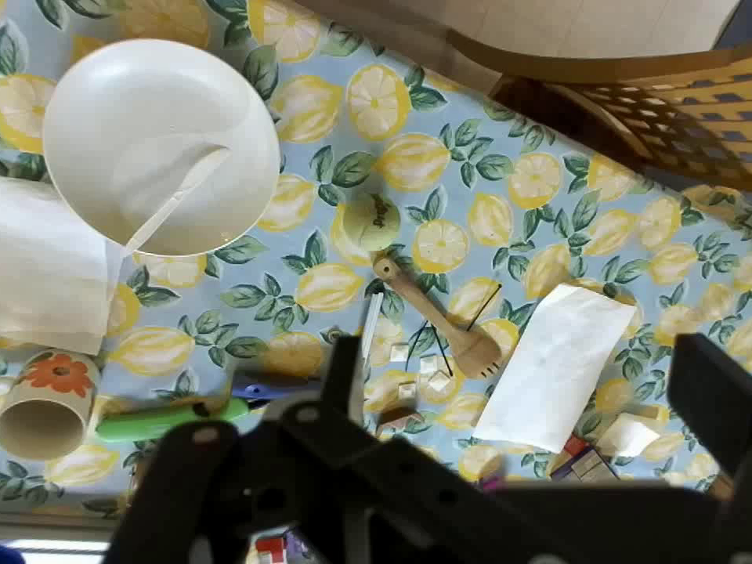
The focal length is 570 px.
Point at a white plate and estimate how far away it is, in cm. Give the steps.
Location: (152, 100)
Edge pixels: (132, 232), (194, 47)
Size in pixels = √((194 − 132)² + (232 − 47)²) = 195 px
True size ≈ 20.3 cm
Distance = focal length × true size ÷ size in pixels = 570 × 20.3 ÷ 195 = 59.3 cm
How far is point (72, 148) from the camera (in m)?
0.562
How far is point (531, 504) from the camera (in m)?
0.092
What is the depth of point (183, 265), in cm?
66.1
